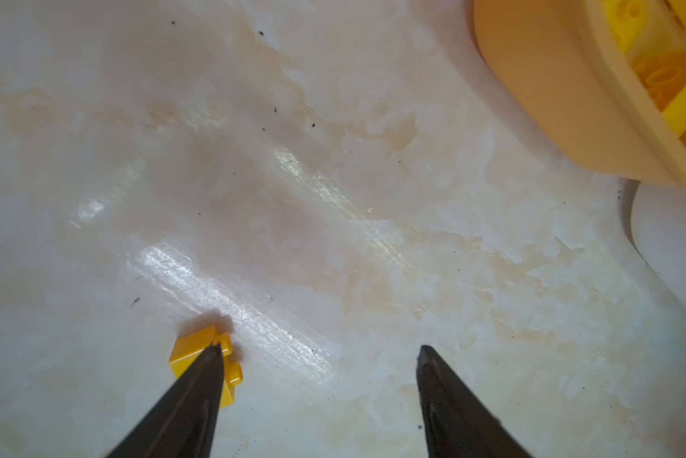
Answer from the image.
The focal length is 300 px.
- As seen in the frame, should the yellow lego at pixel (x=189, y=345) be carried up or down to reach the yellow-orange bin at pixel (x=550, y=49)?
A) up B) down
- A)
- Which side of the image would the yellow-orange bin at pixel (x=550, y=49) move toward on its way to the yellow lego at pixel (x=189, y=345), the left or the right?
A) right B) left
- B)
